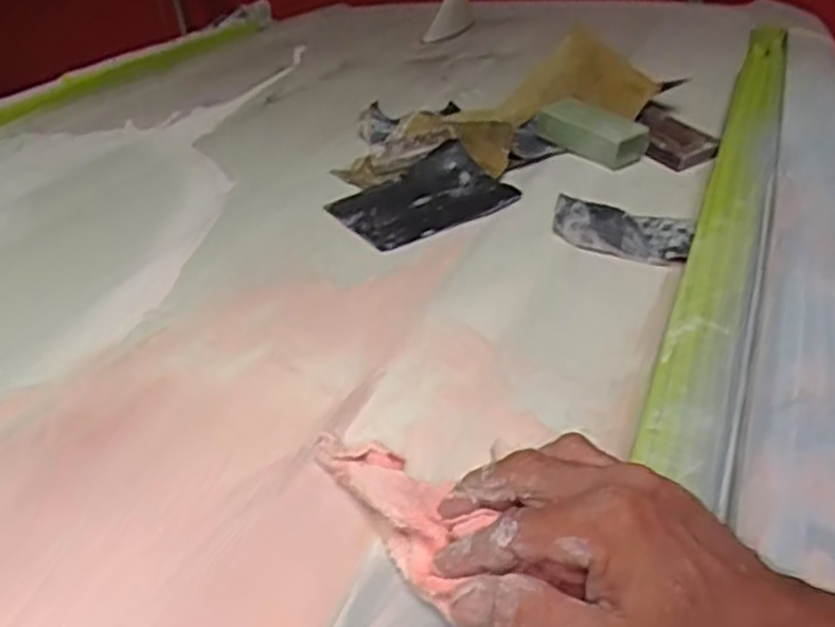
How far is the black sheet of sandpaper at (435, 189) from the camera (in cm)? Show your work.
Edge pixels: (325, 209), (520, 191)
Actual span ~ 17.4 cm
Apparent span = sqrt((520 - 325)**2 + (209 - 191)**2) = 196 px
Focal length ~ 750 px
Distance from the camera = focal length * actual span / apparent span = 750 * 17.4 / 196 = 66.6 cm
